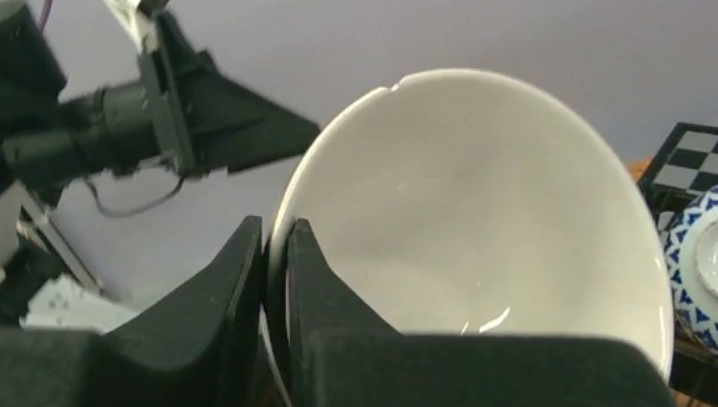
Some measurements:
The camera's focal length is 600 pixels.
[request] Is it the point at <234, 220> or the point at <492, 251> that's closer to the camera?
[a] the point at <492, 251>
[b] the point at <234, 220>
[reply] [a] the point at <492, 251>
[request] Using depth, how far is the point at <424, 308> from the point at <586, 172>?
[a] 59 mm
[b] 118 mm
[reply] [a] 59 mm
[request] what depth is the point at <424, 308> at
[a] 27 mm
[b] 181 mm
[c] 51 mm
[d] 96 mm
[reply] [b] 181 mm
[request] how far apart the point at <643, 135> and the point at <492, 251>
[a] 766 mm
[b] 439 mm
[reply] [a] 766 mm
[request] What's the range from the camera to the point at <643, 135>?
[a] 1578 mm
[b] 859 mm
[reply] [b] 859 mm
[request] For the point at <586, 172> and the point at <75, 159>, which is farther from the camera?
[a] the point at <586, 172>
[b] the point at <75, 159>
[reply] [b] the point at <75, 159>
